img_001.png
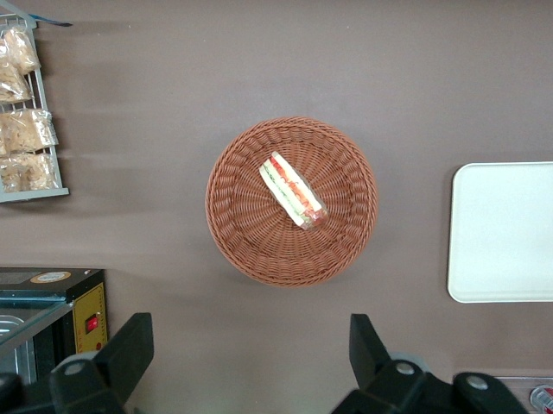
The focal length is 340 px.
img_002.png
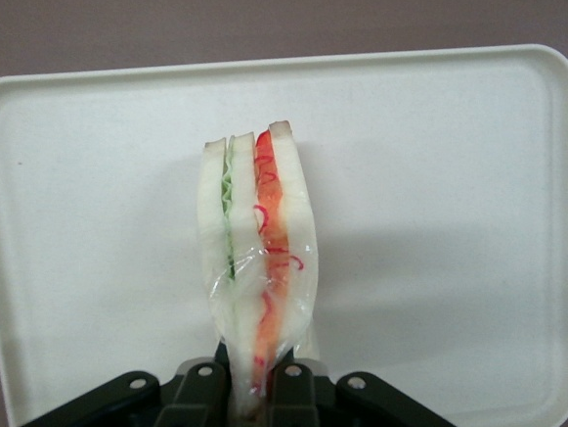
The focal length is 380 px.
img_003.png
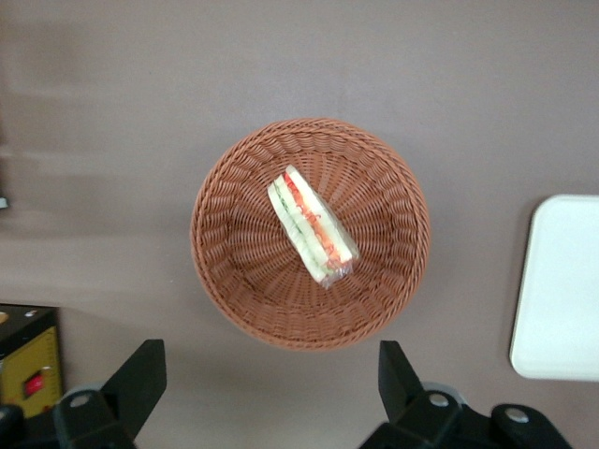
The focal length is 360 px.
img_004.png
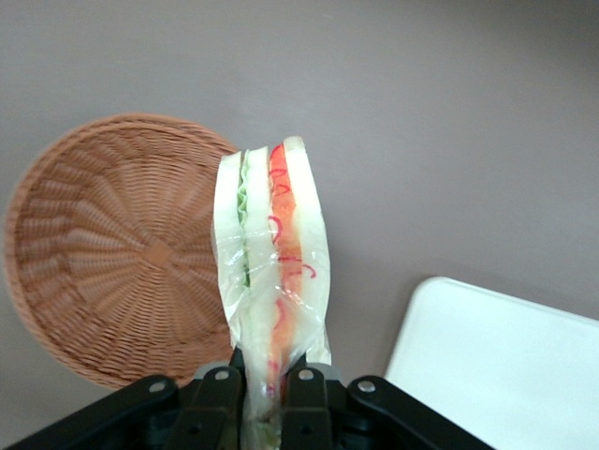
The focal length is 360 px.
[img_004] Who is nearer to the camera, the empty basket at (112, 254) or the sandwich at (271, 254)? the sandwich
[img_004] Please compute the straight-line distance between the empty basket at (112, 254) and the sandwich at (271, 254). 32.6 cm
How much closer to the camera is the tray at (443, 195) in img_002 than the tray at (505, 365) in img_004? 20.2 cm
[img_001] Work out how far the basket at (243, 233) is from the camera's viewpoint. 62.2 cm
